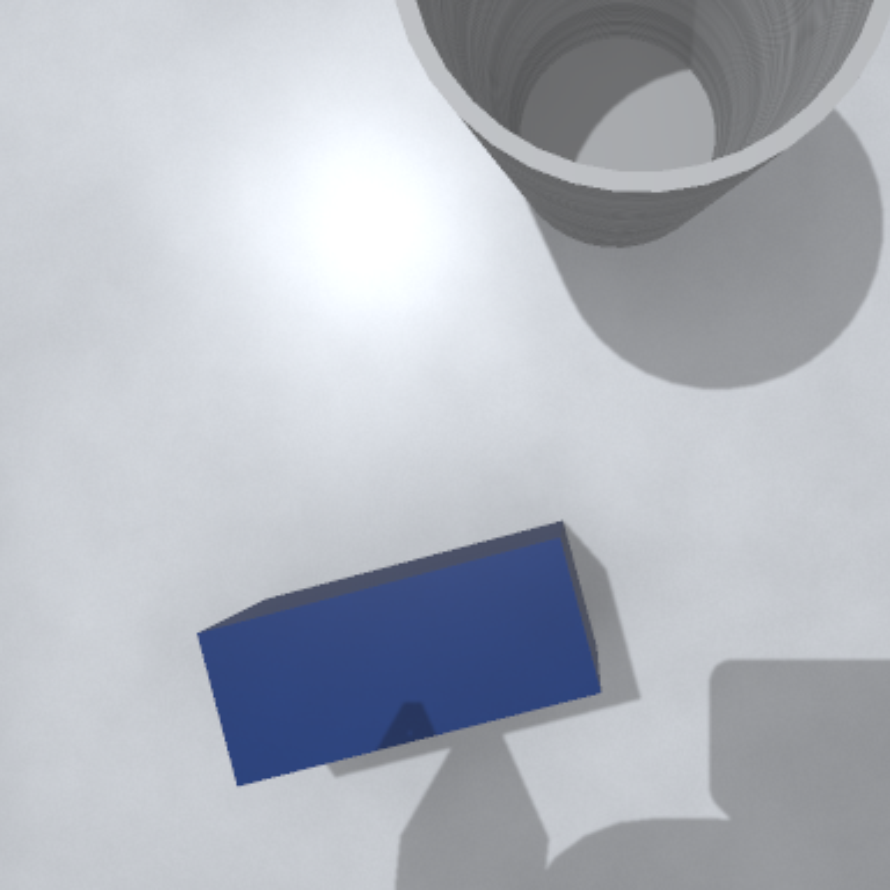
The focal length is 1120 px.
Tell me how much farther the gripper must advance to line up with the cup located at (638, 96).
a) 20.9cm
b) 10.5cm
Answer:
a
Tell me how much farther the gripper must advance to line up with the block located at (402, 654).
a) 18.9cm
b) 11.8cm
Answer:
b
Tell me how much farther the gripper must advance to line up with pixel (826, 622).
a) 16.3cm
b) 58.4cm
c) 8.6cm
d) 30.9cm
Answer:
a
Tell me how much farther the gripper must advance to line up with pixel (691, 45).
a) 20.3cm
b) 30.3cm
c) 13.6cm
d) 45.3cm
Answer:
a
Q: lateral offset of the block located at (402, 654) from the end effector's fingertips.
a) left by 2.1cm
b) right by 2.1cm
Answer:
a
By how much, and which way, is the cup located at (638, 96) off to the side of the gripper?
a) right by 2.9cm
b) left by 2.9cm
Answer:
a
